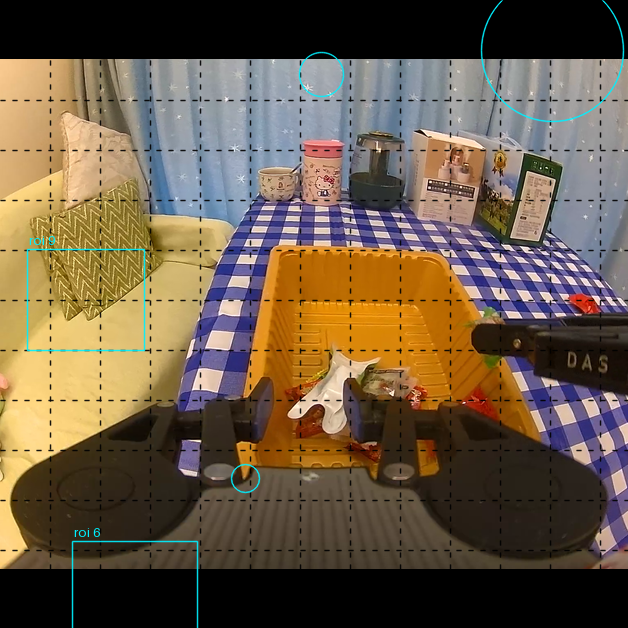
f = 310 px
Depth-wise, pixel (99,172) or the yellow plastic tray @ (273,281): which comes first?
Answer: The yellow plastic tray @ (273,281), I think.
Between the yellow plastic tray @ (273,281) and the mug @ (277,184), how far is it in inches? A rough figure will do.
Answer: That's roughly 16 in.
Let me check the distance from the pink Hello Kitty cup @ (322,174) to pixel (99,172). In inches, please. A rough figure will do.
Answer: I'd say 32 in.
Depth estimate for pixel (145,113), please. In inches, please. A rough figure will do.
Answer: Roughly 34 in from the viewpoint.
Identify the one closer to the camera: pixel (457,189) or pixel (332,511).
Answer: Going with pixel (332,511).
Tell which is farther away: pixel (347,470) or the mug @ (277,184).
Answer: Looks like the mug @ (277,184).
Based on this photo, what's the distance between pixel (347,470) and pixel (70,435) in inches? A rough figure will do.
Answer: My estimate is 30 in.
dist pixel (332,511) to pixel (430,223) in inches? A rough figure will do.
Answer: 25 in
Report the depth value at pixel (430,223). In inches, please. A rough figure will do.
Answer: Its depth is about 23 in.
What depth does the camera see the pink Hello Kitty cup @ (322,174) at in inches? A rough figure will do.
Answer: Maybe 23 in.
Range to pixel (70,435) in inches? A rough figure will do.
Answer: The camera is 20 in from pixel (70,435).
